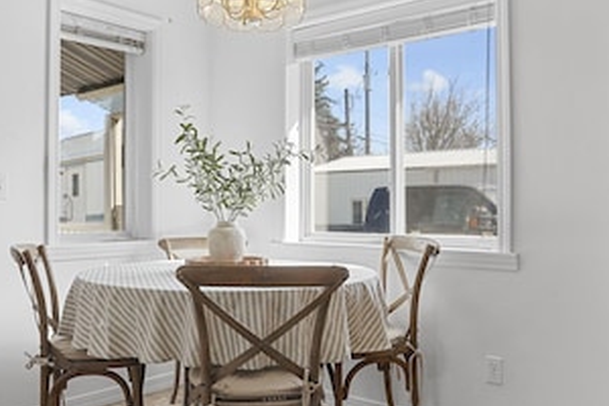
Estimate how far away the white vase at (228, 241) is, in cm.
260.2
